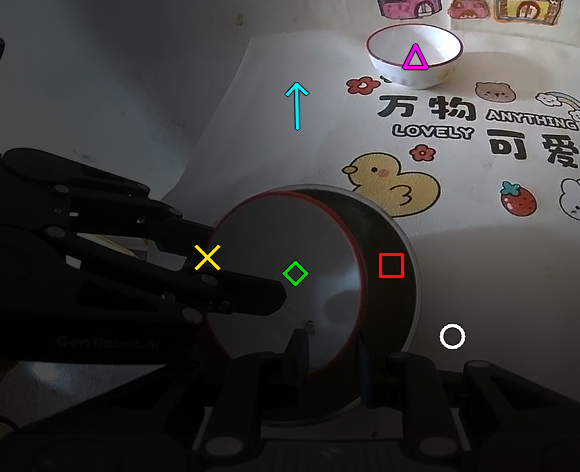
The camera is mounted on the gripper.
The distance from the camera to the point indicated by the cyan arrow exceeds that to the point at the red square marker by 200 mm.
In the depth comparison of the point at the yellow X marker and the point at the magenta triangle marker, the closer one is the point at the yellow X marker.
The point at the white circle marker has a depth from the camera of 185 mm.
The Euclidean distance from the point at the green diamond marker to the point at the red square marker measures 43 mm.
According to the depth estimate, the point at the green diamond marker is 164 mm from the camera.
